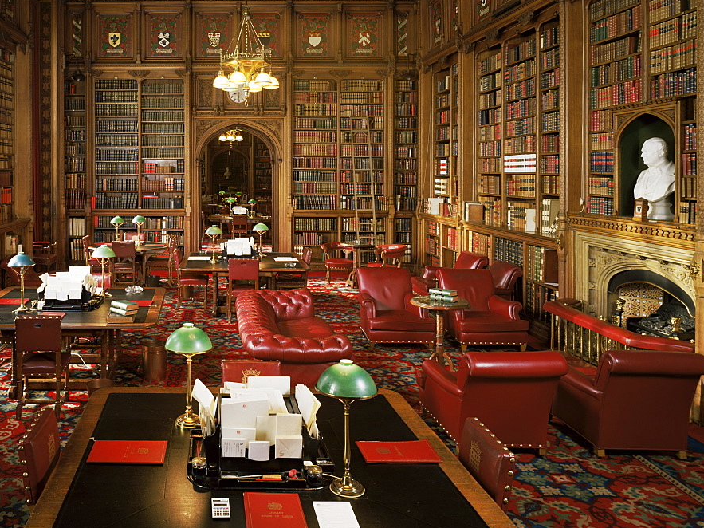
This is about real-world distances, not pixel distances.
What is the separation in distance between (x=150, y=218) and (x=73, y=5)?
4631mm

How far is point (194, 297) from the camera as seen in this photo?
13.1m

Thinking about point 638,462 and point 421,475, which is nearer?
point 421,475

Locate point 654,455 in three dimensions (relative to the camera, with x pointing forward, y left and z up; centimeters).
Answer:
(599, -238, -150)

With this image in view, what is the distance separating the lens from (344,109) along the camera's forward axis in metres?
16.2

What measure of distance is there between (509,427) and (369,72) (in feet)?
38.2

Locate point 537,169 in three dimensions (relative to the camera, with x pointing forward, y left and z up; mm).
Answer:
(10258, -2512, 1278)

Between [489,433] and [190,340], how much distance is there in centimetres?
165

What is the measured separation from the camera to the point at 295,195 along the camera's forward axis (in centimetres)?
1640

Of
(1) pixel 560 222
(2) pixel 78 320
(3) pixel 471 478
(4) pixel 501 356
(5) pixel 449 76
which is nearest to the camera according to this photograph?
(3) pixel 471 478

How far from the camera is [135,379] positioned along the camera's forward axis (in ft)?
26.0

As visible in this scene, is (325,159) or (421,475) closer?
(421,475)

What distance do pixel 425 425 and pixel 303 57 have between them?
12985 mm

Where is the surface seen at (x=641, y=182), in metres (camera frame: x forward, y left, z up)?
(7.86, -2.99, 0.84)

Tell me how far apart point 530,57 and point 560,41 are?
1.29m

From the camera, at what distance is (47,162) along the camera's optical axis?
14907mm

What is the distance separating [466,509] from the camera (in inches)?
125

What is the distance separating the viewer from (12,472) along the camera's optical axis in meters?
5.34

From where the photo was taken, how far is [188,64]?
617 inches

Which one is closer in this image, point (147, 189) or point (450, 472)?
point (450, 472)

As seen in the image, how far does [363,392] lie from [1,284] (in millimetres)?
10125

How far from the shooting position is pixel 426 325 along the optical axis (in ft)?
30.5

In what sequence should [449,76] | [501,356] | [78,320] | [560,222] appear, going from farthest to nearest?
1. [449,76]
2. [560,222]
3. [78,320]
4. [501,356]
